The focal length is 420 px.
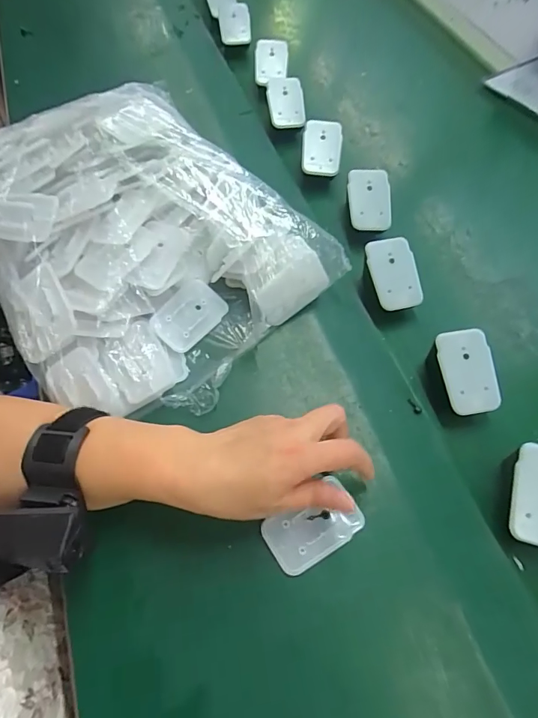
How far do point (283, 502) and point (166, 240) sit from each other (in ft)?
0.798

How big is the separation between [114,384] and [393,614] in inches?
10.18

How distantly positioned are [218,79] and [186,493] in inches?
21.14

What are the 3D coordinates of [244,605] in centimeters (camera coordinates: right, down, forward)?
(-1.7, 16.8, 28.6)

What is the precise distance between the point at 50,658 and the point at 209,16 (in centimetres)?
79.4

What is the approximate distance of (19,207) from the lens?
359mm

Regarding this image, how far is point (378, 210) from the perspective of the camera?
42.9 centimetres

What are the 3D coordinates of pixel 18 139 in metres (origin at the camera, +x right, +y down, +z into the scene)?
(-0.229, -0.200, 0.384)

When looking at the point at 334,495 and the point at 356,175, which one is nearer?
the point at 334,495

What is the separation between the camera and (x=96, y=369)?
33.7 centimetres

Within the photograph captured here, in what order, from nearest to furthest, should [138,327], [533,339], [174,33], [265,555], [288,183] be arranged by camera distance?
1. [265,555]
2. [138,327]
3. [533,339]
4. [288,183]
5. [174,33]

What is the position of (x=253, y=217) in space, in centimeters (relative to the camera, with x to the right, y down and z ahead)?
(-1.3, -12.0, 35.6)

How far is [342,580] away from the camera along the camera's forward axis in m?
0.293

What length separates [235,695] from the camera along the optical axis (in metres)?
0.262

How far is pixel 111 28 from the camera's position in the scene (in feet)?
2.110

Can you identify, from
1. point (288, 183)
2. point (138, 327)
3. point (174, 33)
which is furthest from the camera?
point (174, 33)

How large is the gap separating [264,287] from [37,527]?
0.239 metres

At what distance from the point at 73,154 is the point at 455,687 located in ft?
1.638

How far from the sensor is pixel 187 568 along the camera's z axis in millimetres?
292

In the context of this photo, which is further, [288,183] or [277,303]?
[288,183]

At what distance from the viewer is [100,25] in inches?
25.33

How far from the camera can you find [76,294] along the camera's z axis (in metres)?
0.349

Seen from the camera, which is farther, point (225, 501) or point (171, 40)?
point (171, 40)
